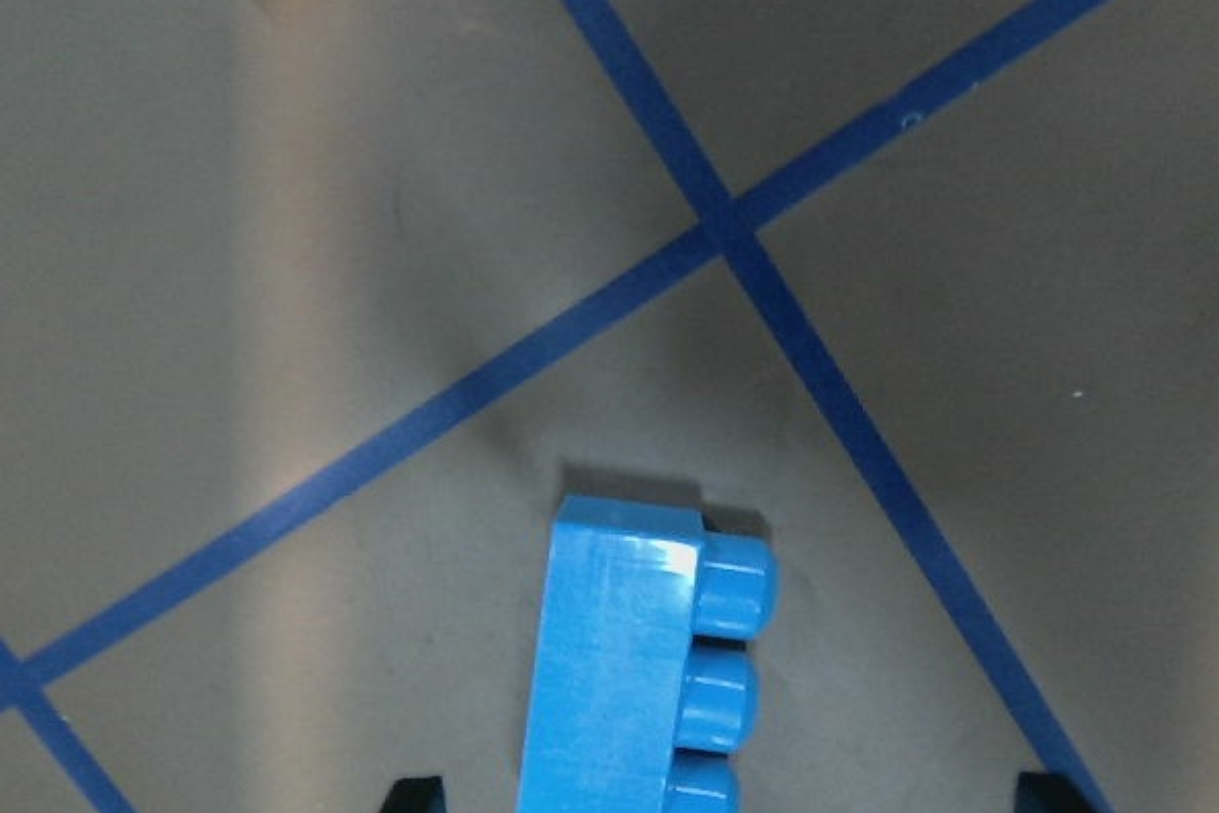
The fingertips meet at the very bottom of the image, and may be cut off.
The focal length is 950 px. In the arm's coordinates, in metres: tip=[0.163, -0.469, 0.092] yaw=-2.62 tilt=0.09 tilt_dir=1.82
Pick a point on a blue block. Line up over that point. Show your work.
Blue block: at (640, 711)
Where the gripper would land: (718, 616)
Offset right in the picture ≈ -0.019 m
Offset up in the picture ≈ -0.021 m
Picture right, in the arm's axes = (cos(yaw), sin(yaw)) = (cos(-2.62), sin(-2.62)) = (-0.867, -0.498)
Picture up, in the arm's axes = (-sin(yaw), cos(yaw)) = (0.498, -0.867)
Move = offset right × picture right + offset up × picture up = -0.019 × (-0.867, -0.498) + (-0.021) × (0.498, -0.867) = (0.006, 0.028) m
New position = tip + move = (0.163, -0.469) + (0.006, 0.028) = (0.169, -0.441) m
Distance to move = √(0.006² + 0.028²) = 0.029 m
Lined up before the move (within 0.02 m)? 0.029 ≥ 0.02, so no
